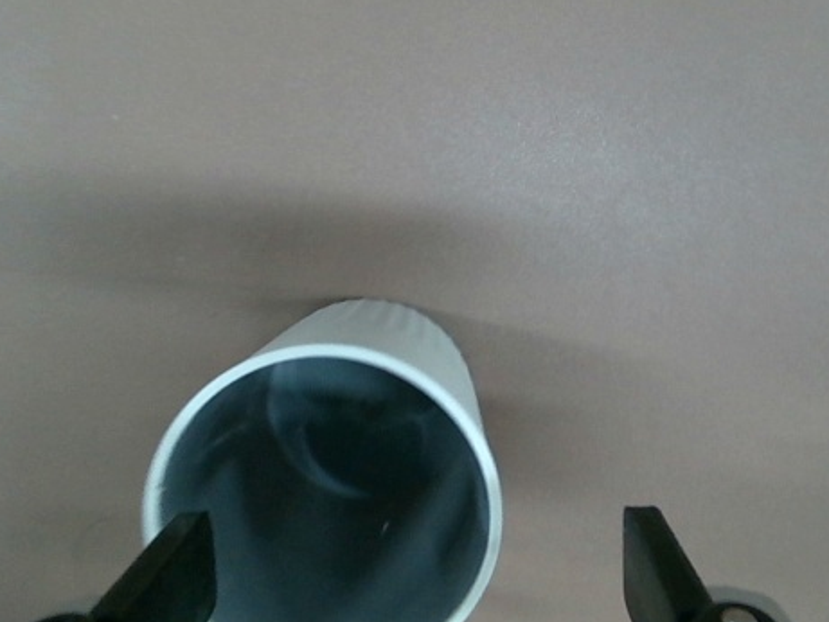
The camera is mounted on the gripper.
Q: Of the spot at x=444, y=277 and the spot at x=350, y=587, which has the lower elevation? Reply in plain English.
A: The spot at x=444, y=277 is lower.
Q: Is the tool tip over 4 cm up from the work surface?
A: yes
